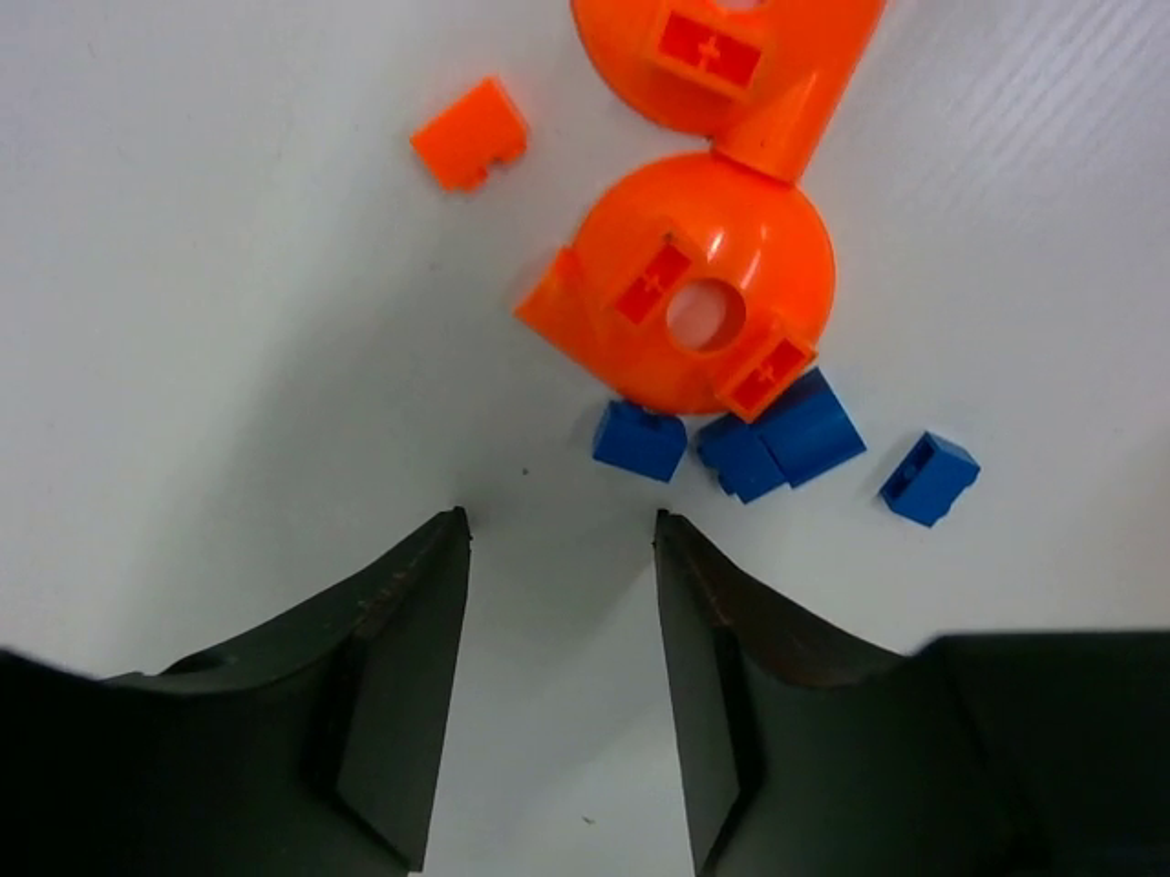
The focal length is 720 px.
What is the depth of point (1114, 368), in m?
0.130
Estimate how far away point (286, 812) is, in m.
0.065
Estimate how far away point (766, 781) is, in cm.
6.1
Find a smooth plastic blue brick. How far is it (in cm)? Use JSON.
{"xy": [936, 470], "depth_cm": 13.5}
